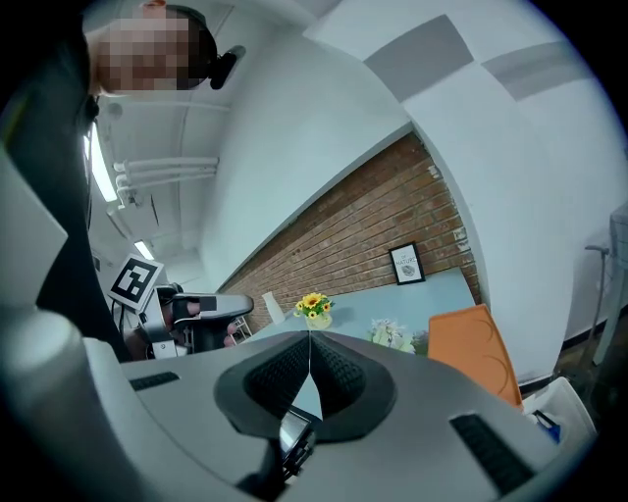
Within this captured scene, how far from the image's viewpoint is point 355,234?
89.0 centimetres

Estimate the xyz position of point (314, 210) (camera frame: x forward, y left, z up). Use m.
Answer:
(1.039, -0.021, 0.348)

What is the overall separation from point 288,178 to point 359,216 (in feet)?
1.739

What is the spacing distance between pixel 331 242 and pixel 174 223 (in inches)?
145.51

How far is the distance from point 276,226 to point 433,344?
115.6 cm

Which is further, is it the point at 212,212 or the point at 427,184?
the point at 212,212

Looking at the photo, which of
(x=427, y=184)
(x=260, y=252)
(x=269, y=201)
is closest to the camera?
(x=427, y=184)

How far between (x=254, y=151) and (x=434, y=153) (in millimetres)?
1288

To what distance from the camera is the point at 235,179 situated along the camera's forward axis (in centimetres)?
140.4

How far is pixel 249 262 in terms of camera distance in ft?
6.488

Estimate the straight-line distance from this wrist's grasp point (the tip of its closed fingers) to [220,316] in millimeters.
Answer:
147

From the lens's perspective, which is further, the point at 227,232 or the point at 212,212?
the point at 212,212

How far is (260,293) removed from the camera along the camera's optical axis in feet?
6.657

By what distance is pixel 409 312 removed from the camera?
0.479 m

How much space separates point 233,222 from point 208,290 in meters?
3.643

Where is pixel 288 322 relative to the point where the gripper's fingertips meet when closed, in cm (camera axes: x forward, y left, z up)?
(87.7, 14.9, -38.5)

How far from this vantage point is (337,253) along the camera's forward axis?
3.337 ft

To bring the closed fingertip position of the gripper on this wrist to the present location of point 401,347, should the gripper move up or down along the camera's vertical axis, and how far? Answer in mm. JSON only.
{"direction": "down", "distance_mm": 149}

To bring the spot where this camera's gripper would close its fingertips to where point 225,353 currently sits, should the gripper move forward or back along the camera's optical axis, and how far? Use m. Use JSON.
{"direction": "back", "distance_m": 0.041}

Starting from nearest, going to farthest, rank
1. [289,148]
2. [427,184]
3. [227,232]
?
[427,184] < [289,148] < [227,232]

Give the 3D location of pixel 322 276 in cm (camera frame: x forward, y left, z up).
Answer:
(116.5, -8.5, -14.4)

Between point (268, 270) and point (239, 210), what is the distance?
29.34 inches

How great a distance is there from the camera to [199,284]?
13.167 feet

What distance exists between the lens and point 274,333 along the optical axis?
87.0cm

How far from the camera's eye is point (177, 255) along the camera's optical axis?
12.332 feet

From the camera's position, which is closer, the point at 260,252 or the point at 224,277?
the point at 260,252

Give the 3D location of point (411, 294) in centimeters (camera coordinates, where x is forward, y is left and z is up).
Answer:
(58.5, -44.7, -16.0)
